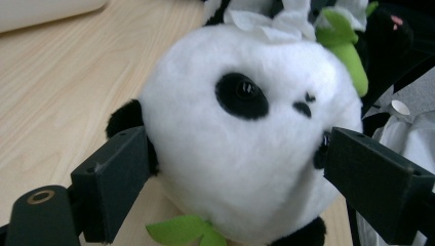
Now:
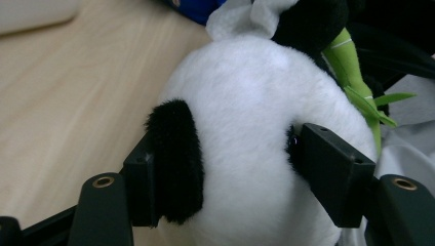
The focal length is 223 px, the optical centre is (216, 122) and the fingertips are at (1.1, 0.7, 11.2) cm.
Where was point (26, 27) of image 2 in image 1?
[65, 15]
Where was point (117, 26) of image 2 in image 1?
[143, 13]
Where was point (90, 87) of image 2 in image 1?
[122, 69]
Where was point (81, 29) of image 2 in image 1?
[111, 16]
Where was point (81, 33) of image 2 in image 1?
[111, 20]
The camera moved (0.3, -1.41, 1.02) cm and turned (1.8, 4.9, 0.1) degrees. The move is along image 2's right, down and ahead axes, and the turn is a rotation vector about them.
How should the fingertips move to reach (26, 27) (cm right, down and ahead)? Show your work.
Match in image 1: (65, 15)
Lens distortion: small
Without the rotation = (65, 15) rotated by (-1.8, -4.9, -0.1) degrees = (38, 17)
Shift in x = 38 − 26 = 12 px
Pixels from centre = 38 − 216 = -178 px
Depth = (focal length × move right − pixels from centre × move ahead) / shift = (223 × 0.3 − (-178) × 1.02) / 12 = (66.9 − (-181.56)) / 12 = 248.46 / 12 = 20.7 cm
Right of the camera ≈ -17.8 cm
Down from the camera ≈ -9.0 cm
Offset = (right, down, depth) − fingertips = (-17.8, -9.0, 20.7) − (1.1, 0.7, 11.2) = (-18.9, -9.7, 9.5) cm
Between the fingers? no
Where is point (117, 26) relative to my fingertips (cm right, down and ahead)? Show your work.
Match in image 1: (143, 13)
Lens distortion: small
Without the rotation = (143, 13) rotated by (-1.8, -4.9, -0.1) degrees = (122, 18)
Shift in y = 18 − 26 = -8 px, too small to triangulate
Estimated depth ≈ 26.9 cm
Right of the camera ≈ -12.1 cm
Down from the camera ≈ -11.8 cm
Offset = (right, down, depth) − fingertips = (-12.1, -11.8, 26.9) − (1.1, 0.7, 11.2) = (-13.2, -12.5, 15.7) cm
Between the fingers? no
